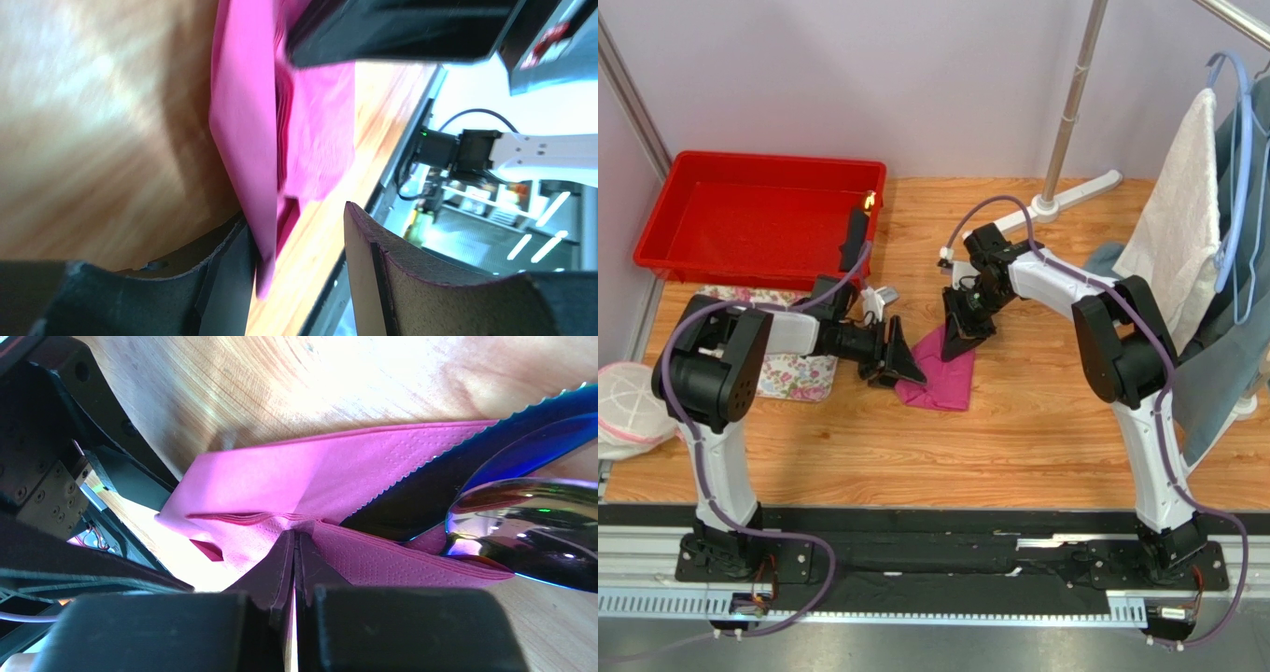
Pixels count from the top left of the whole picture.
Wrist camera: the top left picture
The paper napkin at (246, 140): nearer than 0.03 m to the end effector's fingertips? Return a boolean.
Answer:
False
